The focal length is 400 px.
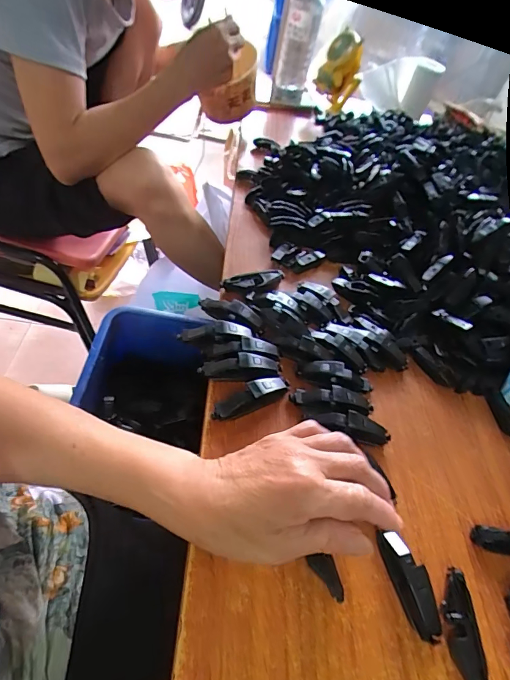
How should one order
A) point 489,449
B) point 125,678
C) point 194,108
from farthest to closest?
point 194,108 > point 489,449 > point 125,678

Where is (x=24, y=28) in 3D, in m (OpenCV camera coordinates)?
(-0.298, -0.403, 0.523)

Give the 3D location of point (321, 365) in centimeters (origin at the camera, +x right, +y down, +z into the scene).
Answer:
(6.8, 2.6, 40.8)

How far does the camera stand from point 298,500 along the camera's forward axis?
25.2 centimetres

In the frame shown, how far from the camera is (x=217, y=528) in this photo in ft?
0.84

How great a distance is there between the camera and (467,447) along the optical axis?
400 mm

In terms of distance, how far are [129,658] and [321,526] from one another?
23.9cm

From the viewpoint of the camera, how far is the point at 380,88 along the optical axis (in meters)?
1.04

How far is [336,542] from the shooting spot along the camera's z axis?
26.5 cm

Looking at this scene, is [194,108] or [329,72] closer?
[329,72]

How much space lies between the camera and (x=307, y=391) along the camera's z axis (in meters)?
0.40

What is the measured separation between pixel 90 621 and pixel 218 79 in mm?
733

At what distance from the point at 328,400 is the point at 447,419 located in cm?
13.6

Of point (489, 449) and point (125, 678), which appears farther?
point (489, 449)

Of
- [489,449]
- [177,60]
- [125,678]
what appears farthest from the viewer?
[177,60]

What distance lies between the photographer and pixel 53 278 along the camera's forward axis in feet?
2.55

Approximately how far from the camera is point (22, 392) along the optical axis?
0.32m

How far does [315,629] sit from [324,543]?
6.8 centimetres

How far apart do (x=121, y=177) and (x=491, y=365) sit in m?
0.53

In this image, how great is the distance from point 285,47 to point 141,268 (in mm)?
735

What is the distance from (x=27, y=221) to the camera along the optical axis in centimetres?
68.7

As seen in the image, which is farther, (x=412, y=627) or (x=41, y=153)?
(x=41, y=153)

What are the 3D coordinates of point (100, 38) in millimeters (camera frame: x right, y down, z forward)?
(-223, -436, 584)
